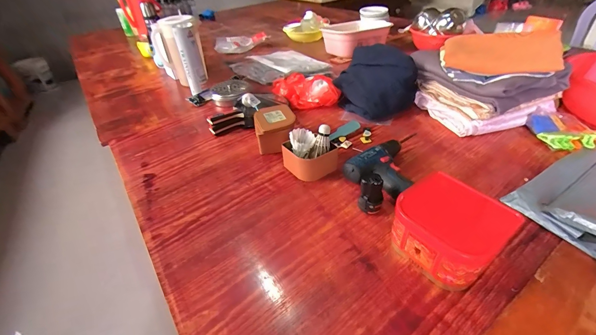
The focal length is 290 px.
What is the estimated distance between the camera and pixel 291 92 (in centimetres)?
92.3

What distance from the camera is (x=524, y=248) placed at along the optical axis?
0.49 m

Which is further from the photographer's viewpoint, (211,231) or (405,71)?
(405,71)

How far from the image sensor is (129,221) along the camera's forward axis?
129.0 centimetres

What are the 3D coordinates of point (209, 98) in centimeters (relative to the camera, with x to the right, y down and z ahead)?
(-30.6, -23.7, 99.3)

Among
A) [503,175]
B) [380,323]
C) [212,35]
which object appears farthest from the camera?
[212,35]

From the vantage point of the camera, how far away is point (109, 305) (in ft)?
3.89

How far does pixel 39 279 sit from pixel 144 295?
1.409 feet

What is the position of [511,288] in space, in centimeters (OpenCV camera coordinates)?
(32.8, 18.6, 44.2)

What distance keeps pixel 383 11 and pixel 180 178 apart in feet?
4.63

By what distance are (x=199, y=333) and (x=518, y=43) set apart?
964mm

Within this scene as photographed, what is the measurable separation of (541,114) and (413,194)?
55.3cm

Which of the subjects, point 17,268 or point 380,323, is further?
point 17,268

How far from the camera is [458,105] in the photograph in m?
0.76

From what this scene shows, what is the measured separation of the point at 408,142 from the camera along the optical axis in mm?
745

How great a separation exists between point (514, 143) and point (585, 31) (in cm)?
130.1

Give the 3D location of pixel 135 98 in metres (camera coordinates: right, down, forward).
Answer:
(-0.635, -0.270, 1.122)

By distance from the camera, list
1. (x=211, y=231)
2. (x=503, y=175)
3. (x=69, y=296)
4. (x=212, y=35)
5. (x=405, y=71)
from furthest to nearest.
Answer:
(x=212, y=35), (x=69, y=296), (x=405, y=71), (x=503, y=175), (x=211, y=231)

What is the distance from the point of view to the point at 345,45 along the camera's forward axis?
1266 millimetres

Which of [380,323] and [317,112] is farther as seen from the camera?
[317,112]

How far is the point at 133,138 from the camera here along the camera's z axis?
84.5cm

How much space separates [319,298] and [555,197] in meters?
0.50

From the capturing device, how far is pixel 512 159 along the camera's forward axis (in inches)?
26.80
